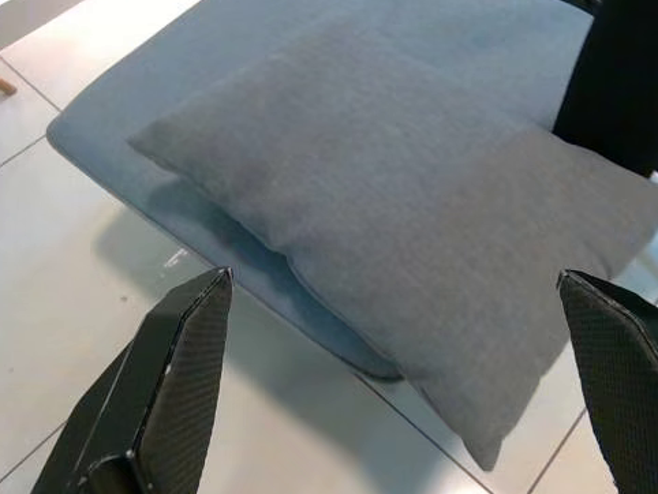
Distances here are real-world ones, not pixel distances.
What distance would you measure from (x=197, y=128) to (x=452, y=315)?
0.275 metres

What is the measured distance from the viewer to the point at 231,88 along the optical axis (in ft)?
1.663

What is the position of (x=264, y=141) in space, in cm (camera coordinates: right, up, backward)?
(-5.5, 9.0, -47.2)

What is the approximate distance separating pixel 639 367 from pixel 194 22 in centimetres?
80.2

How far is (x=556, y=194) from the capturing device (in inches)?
17.04

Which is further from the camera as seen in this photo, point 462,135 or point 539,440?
point 539,440

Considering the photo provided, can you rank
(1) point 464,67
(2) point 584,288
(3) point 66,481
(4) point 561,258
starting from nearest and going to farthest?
1. (3) point 66,481
2. (2) point 584,288
3. (4) point 561,258
4. (1) point 464,67

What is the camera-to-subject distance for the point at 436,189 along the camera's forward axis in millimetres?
430

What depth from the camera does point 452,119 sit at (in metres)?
0.467

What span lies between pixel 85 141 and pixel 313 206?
1.262ft

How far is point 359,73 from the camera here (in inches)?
19.79

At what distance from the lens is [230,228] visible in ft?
1.899

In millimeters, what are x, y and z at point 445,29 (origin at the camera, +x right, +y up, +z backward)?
(151, 281, -695)

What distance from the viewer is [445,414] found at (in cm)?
40.8

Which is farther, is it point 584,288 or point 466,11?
point 466,11

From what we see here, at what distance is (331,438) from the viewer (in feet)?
2.650

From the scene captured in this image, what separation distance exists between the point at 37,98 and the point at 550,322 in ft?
3.982

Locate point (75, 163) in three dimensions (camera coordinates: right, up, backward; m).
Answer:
(-0.310, 0.103, -0.687)

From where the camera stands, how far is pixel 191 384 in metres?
0.089

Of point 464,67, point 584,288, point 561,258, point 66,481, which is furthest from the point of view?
point 464,67

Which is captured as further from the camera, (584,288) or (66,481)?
(584,288)

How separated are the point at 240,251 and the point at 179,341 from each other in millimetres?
489

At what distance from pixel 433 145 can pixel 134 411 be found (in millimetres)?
406
